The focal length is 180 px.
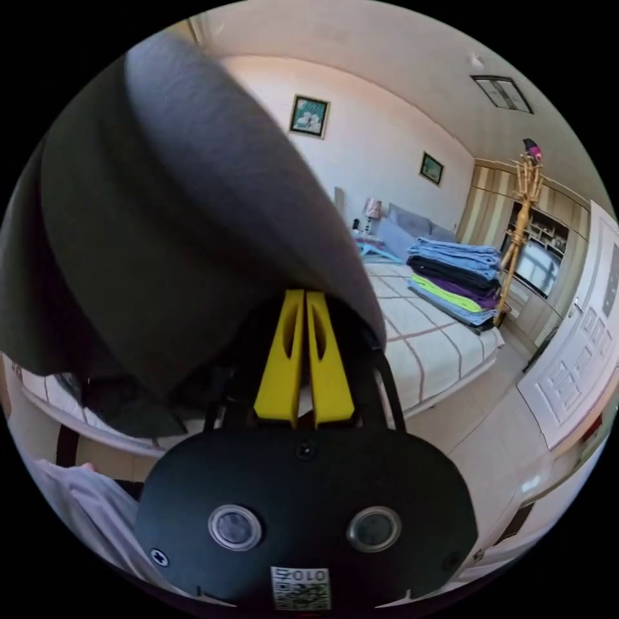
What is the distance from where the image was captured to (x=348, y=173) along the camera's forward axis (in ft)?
6.805

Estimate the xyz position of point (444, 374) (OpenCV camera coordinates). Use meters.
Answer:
(0.388, 0.170, 0.420)

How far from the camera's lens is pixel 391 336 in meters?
0.467

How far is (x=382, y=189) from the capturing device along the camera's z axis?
2275 millimetres

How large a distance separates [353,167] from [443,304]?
2481mm

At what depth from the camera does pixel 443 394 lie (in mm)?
442

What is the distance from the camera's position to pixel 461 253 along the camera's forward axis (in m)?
0.553

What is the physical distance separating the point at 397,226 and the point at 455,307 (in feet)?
6.551

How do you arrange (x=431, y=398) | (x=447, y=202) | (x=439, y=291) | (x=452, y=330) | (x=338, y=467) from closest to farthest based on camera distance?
(x=338, y=467)
(x=431, y=398)
(x=452, y=330)
(x=439, y=291)
(x=447, y=202)

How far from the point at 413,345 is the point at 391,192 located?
293.8 centimetres

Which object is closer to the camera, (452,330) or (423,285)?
(452,330)

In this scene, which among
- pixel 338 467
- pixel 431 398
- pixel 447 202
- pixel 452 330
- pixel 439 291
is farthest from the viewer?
pixel 447 202

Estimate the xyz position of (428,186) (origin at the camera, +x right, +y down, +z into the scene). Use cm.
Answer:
(209.6, -228.3, 229.9)

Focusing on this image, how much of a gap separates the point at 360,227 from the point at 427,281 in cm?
218.5

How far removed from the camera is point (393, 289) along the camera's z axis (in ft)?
2.457

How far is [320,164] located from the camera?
6.399 ft

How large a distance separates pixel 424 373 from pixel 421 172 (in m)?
3.502

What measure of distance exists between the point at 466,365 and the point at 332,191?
2.561 m

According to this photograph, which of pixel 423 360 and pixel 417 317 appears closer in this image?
pixel 423 360

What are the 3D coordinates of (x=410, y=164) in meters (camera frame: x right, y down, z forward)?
(1.638, -2.452, 2.061)

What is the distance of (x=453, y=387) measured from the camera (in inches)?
17.92

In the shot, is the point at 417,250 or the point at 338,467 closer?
the point at 338,467

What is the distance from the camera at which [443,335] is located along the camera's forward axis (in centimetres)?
50.4
